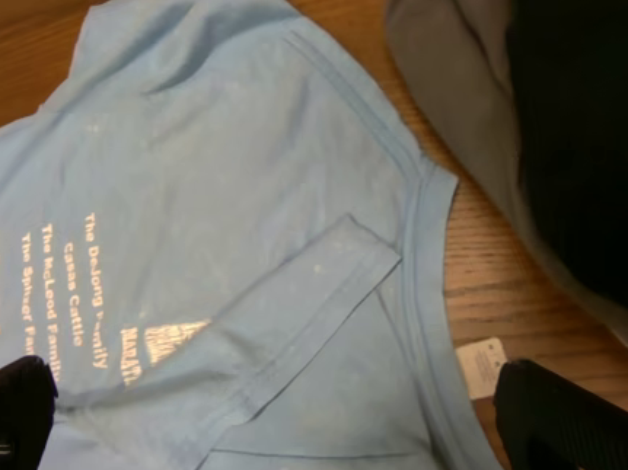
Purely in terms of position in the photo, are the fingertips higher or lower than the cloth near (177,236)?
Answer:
Lower.
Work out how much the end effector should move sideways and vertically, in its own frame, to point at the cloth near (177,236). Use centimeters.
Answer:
Left: 6.7 centimeters, down: 7.8 centimeters.
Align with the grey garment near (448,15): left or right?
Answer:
Right.
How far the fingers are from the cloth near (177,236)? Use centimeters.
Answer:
About 23.6 centimeters.
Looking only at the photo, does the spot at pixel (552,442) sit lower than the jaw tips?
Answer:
Yes.
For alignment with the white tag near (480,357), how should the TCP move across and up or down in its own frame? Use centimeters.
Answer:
Right: 10.6 centimeters, down: 10.0 centimeters.
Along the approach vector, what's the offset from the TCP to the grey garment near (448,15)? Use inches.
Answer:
About 7.6 inches.
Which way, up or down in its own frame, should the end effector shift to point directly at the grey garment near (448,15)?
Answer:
Up.
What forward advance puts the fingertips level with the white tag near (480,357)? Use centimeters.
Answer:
About 12.0 centimeters.
